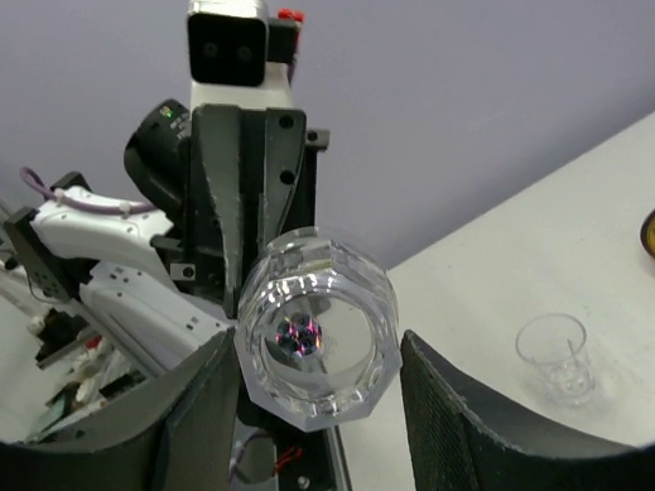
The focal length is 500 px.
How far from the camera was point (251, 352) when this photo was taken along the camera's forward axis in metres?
0.132

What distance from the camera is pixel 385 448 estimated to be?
0.547 metres

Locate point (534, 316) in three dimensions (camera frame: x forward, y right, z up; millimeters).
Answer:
(586, 245, -84)

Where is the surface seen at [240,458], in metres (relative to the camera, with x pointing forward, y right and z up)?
(0.634, -0.114, -0.279)

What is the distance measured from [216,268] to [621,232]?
1.819 feet

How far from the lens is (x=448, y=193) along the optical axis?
0.834m

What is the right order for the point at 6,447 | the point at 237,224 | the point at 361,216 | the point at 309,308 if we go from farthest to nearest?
the point at 361,216 → the point at 237,224 → the point at 309,308 → the point at 6,447

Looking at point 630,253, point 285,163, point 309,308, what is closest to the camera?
point 309,308

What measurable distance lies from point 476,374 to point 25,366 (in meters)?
2.698

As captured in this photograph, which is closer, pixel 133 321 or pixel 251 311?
pixel 251 311

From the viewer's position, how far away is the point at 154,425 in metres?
0.076

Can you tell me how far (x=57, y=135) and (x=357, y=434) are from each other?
1.902 ft

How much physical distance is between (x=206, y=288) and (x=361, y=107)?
55.7 cm

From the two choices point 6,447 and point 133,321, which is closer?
point 6,447

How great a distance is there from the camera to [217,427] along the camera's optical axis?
0.102 m

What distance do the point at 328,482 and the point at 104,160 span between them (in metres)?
0.541

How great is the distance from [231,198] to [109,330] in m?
0.595

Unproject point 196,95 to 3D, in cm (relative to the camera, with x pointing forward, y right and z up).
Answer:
(27.4, -7.2, 8.2)

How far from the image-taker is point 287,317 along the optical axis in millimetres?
131

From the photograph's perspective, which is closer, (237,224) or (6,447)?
(6,447)

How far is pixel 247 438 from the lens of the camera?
66.1cm

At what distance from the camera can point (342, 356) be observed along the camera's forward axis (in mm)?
133

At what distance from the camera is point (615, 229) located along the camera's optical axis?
628 mm
